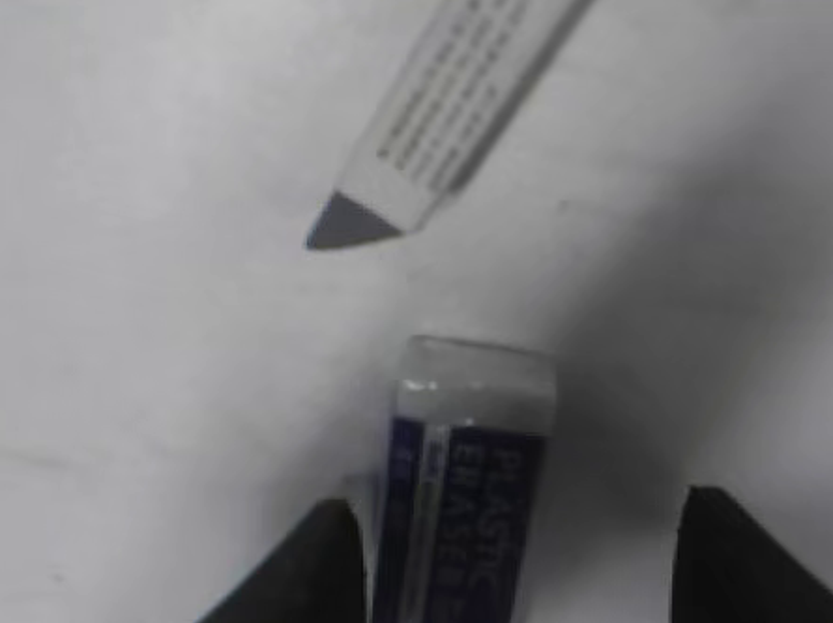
from the fingertips, is the eraser at (459, 534) under 20 mm away Yes
Tell me how to nudge the arm so it's aiming right at the loose paper sleeve at (472, 83). (in millimeters) Left by 5 mm and up by 62 mm
